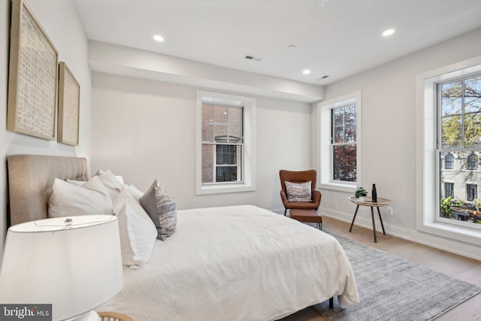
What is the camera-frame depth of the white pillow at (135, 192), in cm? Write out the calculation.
Edges: (125, 184), (141, 197)
Physical span across the line of sight ≈ 18.0 cm
Span in the image = √((141 - 125)² + (197 - 184)²) = 21 px
Focal length ≈ 220 px
Depth = focal length · physical span / span in the image = 220 · 18.0 / 21 = 188.6 cm
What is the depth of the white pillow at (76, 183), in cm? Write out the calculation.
Edges: (66, 180), (86, 182)
Physical span across the line of sight ≈ 13.7 cm
Span in the image = √((86 - 66)² + (182 - 180)²) = 20 px
Depth = focal length · physical span / span in the image = 220 · 13.7 / 20 = 150.7 cm
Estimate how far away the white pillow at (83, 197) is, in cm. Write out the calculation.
Edges: (48, 201), (111, 201)
Physical span across the line of sight ≈ 32.6 cm
Span in the image = 111 - 48 = 63 px
Depth = focal length · physical span / span in the image = 220 · 32.6 / 63 = 113.8 cm
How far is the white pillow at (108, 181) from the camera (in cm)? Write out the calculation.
Edges: (99, 169), (120, 190)
Physical span across the line of sight ≈ 25.9 cm
Span in the image = √((120 - 99)² + (190 - 169)²) = 30 px
Depth = focal length · physical span / span in the image = 220 · 25.9 / 30 = 189.9 cm
